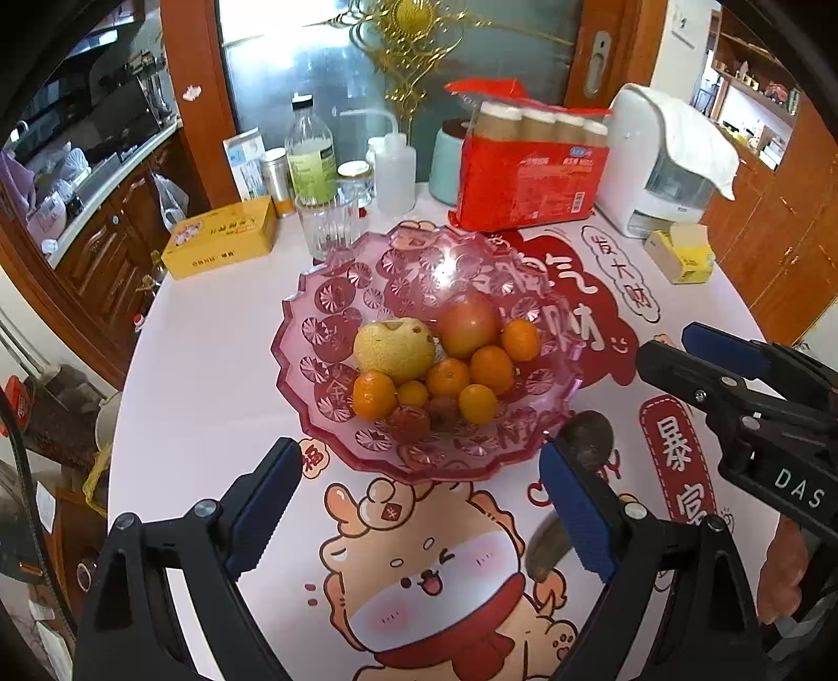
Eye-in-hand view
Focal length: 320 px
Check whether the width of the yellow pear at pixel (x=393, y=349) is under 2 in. No
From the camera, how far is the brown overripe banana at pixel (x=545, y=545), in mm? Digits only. 217
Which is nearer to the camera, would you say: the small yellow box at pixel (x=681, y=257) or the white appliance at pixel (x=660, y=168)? white appliance
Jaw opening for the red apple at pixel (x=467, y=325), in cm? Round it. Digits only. 6
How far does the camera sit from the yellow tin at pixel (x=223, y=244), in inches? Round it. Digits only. 15
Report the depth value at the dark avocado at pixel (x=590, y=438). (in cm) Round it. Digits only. 24
